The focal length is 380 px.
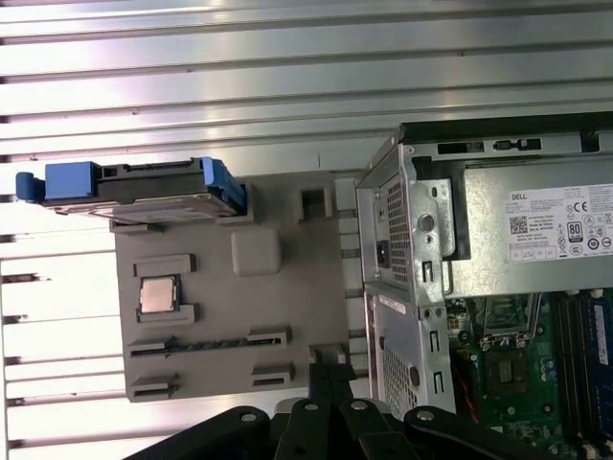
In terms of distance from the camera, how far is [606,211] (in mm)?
224

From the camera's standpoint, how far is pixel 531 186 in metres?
0.224

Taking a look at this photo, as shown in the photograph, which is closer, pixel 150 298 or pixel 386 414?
pixel 386 414

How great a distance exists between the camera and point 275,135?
1.254 ft

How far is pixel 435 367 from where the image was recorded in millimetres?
204

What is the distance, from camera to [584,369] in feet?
1.167

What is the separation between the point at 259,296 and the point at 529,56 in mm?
372

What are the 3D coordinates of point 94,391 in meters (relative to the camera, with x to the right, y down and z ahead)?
(-0.207, 0.153, 0.368)

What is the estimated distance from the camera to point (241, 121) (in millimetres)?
382

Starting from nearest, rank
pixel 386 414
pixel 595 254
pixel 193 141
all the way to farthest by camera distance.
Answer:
pixel 386 414, pixel 595 254, pixel 193 141

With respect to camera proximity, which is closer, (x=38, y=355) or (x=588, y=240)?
(x=588, y=240)

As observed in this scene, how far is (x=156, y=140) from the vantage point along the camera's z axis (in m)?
0.380

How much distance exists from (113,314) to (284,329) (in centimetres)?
17.1

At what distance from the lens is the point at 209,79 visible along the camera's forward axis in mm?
383

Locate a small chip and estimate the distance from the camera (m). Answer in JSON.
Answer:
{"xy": [158, 295], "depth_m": 0.356}

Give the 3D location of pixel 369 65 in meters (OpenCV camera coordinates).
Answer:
(0.066, -0.174, 0.387)

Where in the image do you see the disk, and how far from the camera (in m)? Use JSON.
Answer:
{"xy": [144, 187], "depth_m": 0.223}

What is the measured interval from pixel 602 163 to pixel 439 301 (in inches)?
5.24

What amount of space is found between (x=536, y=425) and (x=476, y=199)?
0.894ft
